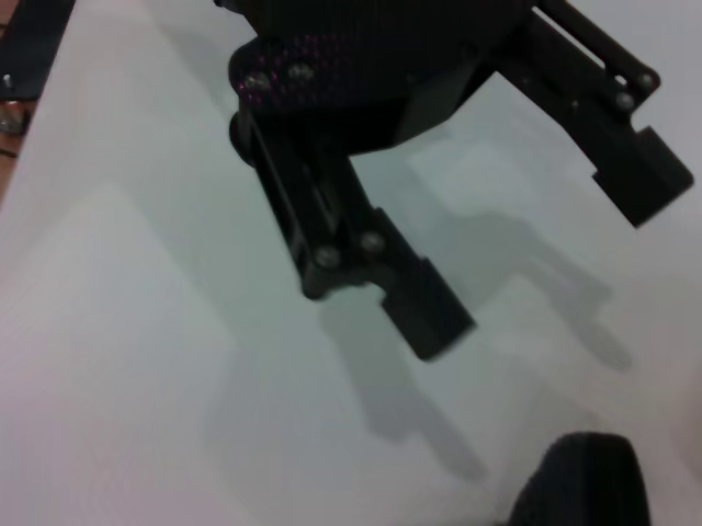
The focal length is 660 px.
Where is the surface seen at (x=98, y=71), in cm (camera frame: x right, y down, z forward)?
(-12.1, -9.0, 31.1)

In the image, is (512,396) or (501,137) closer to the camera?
(512,396)

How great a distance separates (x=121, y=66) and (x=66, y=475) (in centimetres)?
18.9

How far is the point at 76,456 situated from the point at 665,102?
11.91 inches

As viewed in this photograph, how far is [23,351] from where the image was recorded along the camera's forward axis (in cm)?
23.6

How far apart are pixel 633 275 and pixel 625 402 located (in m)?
0.06

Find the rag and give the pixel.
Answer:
(581, 481)

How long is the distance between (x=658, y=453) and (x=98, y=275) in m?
0.21

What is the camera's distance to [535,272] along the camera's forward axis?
271mm

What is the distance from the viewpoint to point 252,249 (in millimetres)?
266

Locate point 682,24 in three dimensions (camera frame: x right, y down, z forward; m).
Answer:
(0.175, -0.130, 0.362)

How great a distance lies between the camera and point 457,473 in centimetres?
22.5

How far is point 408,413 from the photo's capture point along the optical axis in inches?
9.26

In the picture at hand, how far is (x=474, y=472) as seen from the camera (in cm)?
22.6

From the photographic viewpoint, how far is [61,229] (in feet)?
0.87

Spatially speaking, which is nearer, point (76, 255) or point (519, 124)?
point (76, 255)

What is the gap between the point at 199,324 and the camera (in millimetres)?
247

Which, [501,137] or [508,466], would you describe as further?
[501,137]
